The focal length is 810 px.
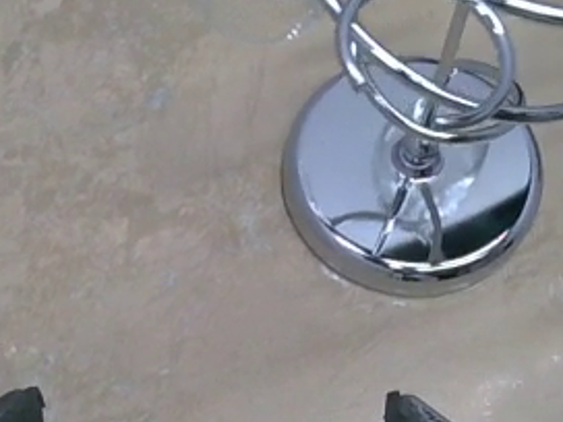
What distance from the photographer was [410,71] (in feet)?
0.84

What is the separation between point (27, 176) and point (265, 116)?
0.476 feet

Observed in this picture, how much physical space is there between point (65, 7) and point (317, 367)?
0.926 feet

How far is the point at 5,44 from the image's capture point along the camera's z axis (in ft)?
1.67

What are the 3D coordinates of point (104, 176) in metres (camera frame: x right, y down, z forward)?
(-0.104, -0.019, 0.472)

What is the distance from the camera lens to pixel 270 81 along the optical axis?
0.50 m

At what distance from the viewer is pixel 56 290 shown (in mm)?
441

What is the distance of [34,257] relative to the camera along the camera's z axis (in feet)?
1.47

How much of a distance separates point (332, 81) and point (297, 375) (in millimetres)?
176

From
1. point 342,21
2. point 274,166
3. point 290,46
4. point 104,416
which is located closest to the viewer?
point 342,21

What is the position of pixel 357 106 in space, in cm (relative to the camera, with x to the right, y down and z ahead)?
(4.3, -5.9, 47.1)

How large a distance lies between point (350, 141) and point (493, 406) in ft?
0.54

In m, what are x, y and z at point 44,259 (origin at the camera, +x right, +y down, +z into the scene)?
(-0.133, 0.028, 0.448)

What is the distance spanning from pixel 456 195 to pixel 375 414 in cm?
12.8

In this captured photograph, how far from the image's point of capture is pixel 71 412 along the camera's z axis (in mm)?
412

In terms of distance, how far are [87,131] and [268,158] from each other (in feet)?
0.36

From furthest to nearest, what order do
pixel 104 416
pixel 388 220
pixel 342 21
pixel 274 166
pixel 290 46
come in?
pixel 290 46, pixel 274 166, pixel 388 220, pixel 104 416, pixel 342 21

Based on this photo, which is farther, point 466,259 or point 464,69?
point 464,69

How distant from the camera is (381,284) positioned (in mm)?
442

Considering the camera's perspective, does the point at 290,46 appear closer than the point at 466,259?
No

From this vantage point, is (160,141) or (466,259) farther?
(160,141)

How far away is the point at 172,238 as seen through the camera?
1.496 ft

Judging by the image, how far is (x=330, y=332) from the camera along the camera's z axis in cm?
43.5
